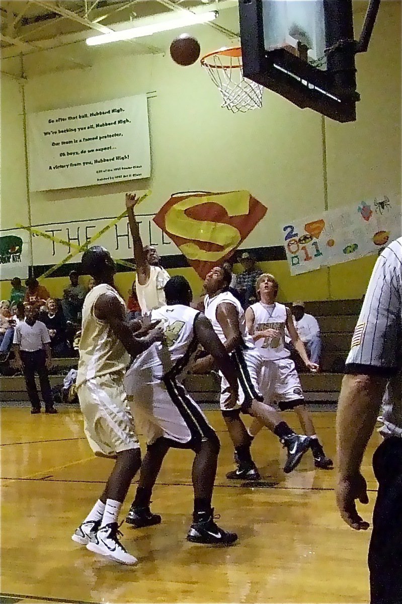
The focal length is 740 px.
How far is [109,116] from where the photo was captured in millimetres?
15180

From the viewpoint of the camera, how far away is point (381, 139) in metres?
12.9

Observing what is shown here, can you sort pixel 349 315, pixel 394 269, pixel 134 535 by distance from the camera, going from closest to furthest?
1. pixel 394 269
2. pixel 134 535
3. pixel 349 315

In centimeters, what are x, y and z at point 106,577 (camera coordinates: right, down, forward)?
(-50, 146, 391)

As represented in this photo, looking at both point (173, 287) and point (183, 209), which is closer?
point (173, 287)

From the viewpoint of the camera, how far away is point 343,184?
13281mm

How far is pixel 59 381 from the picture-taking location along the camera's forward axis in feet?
43.1

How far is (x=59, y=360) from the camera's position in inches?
539

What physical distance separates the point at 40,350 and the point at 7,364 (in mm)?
2241

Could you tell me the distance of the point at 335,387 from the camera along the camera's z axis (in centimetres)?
1104

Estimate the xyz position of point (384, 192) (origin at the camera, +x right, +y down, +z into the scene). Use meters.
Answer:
(3.20, -1.91, 12.93)

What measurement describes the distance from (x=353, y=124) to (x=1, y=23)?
7.64 metres

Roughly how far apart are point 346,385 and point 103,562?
2.75 metres

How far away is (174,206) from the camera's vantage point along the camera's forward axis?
14617mm

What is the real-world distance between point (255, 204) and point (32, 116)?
5.57m

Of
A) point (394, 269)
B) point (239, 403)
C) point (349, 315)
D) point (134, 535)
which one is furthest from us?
point (349, 315)

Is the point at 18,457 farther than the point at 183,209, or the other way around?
the point at 183,209

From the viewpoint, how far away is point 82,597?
11.9 feet

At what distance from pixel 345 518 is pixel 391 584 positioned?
0.22 m

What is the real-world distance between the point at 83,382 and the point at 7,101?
1341 cm

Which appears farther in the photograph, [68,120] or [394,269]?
[68,120]

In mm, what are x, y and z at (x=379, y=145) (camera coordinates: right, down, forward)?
(3133, -2741, 12977)

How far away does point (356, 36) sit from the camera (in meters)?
4.16
